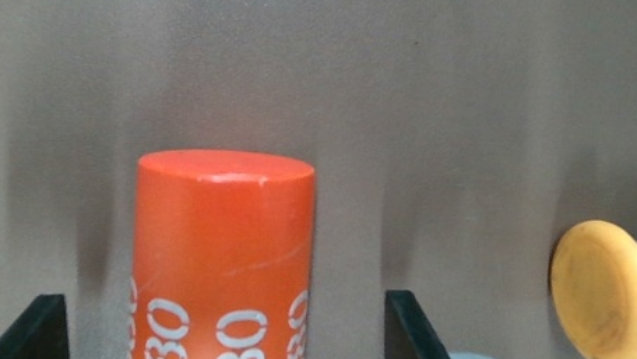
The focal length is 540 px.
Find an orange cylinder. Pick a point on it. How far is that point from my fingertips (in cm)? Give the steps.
Where the fingertips would meet: at (229, 305), depth ≈ 16.4 cm
Orange cylinder: at (222, 217), depth ≈ 12.4 cm
Forward = object depth − fingertip depth = 12.4 − 16.4 = -4.0 cm
Right of the fingertips ≈ 0.1 cm
Down from the fingertips ≈ -3.6 cm
Straight-line distance = √(forward² + right² + down²) = √((-4.0)² + 0.1² + (-3.6)²) = 5.4 cm
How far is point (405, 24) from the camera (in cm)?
16.2
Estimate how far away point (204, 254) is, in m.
0.12
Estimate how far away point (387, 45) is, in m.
0.16
